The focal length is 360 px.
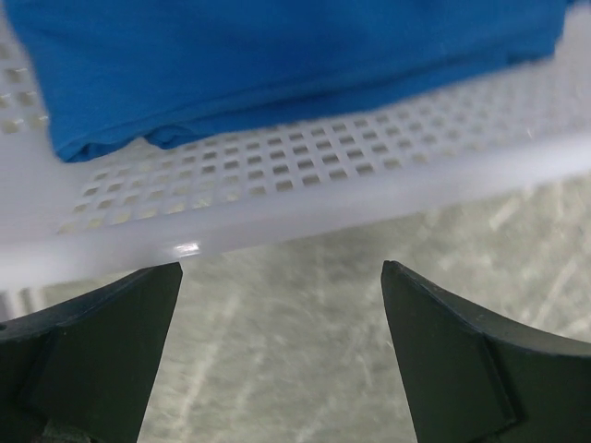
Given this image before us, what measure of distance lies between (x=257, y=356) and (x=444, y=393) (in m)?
0.208

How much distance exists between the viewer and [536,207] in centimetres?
25.0

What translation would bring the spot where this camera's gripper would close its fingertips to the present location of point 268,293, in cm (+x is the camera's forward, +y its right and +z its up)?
(10.7, -1.2, -3.2)

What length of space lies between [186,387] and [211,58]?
0.238m

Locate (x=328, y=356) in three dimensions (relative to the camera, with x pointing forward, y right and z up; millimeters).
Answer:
(281, 26, -103)

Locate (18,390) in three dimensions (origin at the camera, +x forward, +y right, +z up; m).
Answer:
(0.063, -0.049, -0.030)

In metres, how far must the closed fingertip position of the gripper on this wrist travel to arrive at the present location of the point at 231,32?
0.107

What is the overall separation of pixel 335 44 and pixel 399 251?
5.67 inches

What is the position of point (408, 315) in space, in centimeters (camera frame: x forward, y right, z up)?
(11.3, 3.6, -2.9)

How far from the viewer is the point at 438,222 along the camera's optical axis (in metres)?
0.248

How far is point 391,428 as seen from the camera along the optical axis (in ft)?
1.035

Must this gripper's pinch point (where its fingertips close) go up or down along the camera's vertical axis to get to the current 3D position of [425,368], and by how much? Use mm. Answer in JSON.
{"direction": "down", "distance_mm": 22}

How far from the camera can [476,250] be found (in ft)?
0.847

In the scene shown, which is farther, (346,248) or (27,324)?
(346,248)

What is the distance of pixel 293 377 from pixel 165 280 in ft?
0.620

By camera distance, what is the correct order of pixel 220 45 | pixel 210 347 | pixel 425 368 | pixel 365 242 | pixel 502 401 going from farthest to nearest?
1. pixel 210 347
2. pixel 365 242
3. pixel 220 45
4. pixel 425 368
5. pixel 502 401

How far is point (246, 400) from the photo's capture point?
289 millimetres

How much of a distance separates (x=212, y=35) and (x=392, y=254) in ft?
0.576

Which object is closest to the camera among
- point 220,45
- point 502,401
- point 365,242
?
point 502,401

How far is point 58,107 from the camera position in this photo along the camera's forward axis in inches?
6.46

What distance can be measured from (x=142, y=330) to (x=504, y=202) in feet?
0.784

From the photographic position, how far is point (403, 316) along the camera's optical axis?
0.120 metres

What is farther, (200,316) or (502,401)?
(200,316)

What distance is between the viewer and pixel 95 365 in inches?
3.43

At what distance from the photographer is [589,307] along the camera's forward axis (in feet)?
0.937

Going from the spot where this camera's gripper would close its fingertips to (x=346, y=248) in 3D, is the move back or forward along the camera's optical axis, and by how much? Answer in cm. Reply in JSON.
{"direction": "forward", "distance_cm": 9.9}
